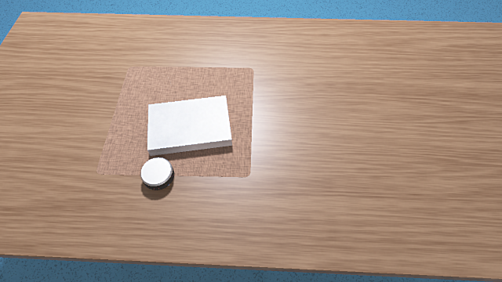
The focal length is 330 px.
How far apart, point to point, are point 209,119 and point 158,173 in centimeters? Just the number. 21.4
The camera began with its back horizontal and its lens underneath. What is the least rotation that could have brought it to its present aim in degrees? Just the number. 32
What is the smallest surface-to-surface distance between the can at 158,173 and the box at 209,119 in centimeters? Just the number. 2.6
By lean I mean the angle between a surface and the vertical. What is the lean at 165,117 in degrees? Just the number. 90
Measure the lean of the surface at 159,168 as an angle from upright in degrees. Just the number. 90
